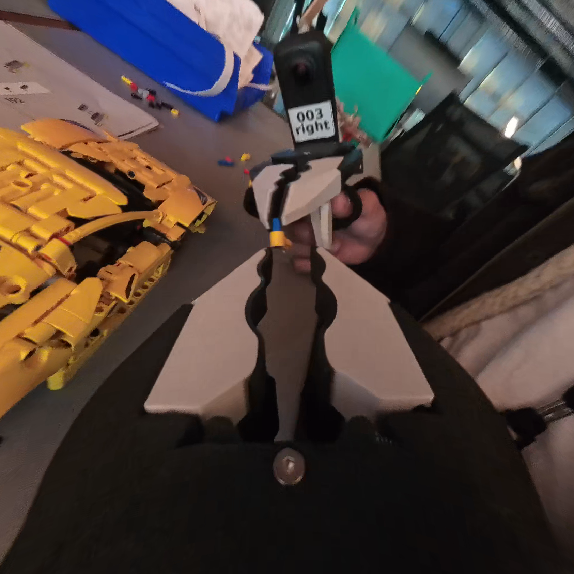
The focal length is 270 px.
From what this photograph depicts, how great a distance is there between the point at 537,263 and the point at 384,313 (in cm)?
21.4

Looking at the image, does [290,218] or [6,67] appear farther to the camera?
[6,67]

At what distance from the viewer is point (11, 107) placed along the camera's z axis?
0.24 metres

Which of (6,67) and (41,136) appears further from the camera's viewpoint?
(6,67)

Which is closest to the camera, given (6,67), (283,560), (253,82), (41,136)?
(283,560)

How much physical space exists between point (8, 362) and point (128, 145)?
19.8 cm

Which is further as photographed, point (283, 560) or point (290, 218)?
point (290, 218)

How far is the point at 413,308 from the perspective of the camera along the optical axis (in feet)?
1.07

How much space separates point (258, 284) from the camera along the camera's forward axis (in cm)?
10.4

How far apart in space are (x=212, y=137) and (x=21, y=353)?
384 millimetres

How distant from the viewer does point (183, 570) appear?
0.04m

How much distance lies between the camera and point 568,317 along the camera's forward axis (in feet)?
0.58

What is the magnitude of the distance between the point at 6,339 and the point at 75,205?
6.6 cm

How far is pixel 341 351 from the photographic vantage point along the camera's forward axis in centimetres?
7.7

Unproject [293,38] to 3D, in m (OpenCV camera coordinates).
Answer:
(0.006, -0.191, 0.201)

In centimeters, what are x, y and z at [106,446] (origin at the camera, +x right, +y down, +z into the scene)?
(-3.6, 3.2, 5.9)

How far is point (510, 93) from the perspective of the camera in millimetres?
4642

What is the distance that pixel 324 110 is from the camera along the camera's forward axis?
0.23m

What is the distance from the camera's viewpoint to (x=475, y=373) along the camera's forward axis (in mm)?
223

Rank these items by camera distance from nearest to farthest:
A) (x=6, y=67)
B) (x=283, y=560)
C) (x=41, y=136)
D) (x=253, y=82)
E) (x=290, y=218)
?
(x=283, y=560)
(x=290, y=218)
(x=41, y=136)
(x=6, y=67)
(x=253, y=82)

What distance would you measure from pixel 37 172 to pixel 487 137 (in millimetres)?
1331

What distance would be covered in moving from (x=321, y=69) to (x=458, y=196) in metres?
1.03

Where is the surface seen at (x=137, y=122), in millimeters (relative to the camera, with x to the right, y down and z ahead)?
(-175, -196, 323)
